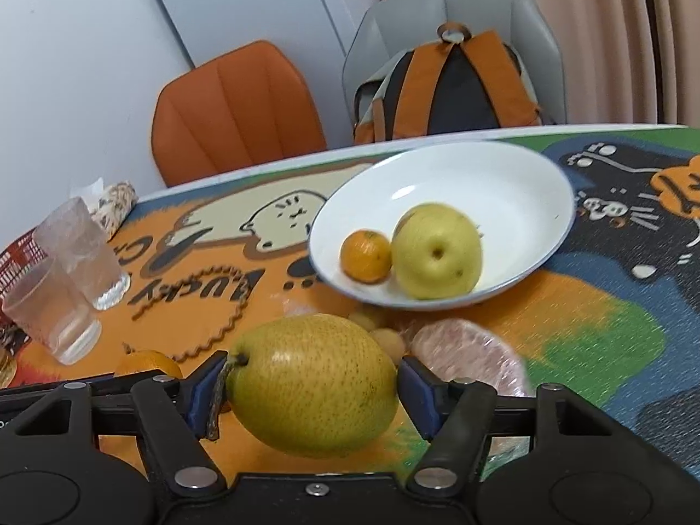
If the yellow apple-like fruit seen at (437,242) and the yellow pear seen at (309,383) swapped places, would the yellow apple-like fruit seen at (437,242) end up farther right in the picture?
no

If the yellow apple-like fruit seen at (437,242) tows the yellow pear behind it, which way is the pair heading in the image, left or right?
right

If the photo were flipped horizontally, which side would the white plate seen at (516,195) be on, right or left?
left

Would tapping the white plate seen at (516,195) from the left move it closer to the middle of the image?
no

